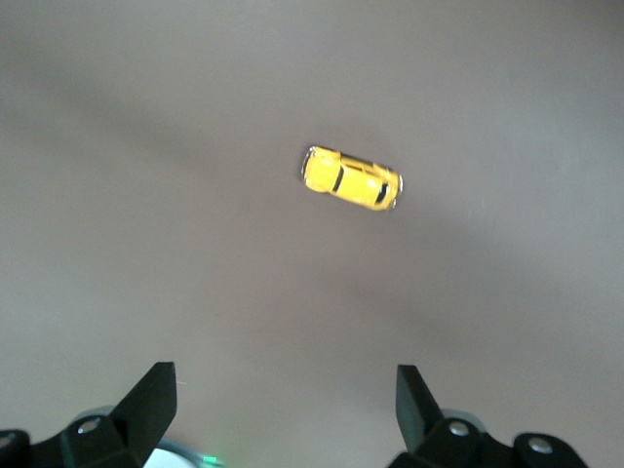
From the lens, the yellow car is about 0.403 m away.
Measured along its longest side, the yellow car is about 0.114 m.
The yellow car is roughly 0.047 m across.
